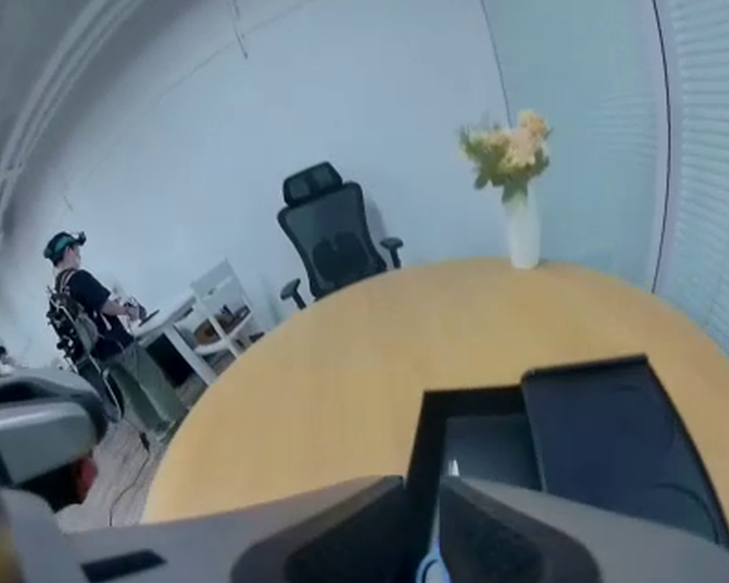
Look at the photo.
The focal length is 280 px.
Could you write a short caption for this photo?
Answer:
A gripper reaches towards an open box on a round table, with flowers, an office chair and a person working in the background.
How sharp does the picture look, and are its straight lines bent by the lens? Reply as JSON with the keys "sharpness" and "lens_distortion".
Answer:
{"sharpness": "somewhat soft", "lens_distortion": true}
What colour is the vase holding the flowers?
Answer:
The vase is white.
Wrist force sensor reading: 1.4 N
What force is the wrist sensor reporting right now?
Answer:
The wrist sensor is reporting a force of 1.4 N.
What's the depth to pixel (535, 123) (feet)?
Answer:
1.4
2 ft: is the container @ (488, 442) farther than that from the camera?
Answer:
no
